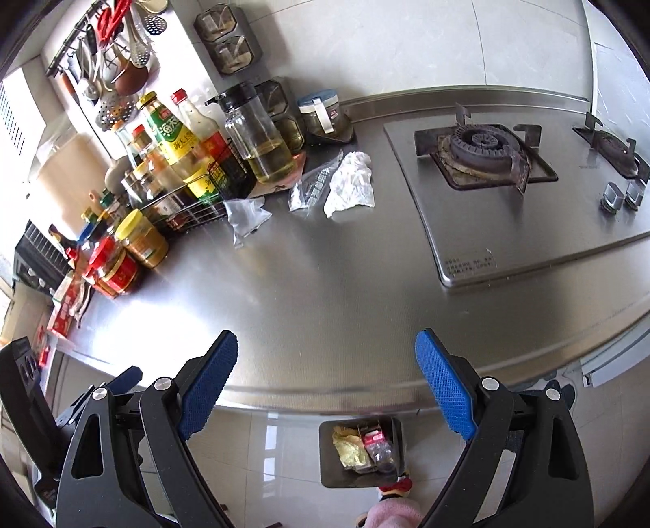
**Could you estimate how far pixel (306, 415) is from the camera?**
approximately 19.3 centimeters

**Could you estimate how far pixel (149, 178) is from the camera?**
approximately 36.7 centimeters

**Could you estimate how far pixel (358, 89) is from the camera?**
approximately 47.7 centimeters

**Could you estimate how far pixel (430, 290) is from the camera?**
approximately 22.1 centimeters

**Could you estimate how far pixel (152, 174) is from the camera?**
approximately 36.4 centimeters

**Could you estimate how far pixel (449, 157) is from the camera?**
approximately 31.7 centimeters

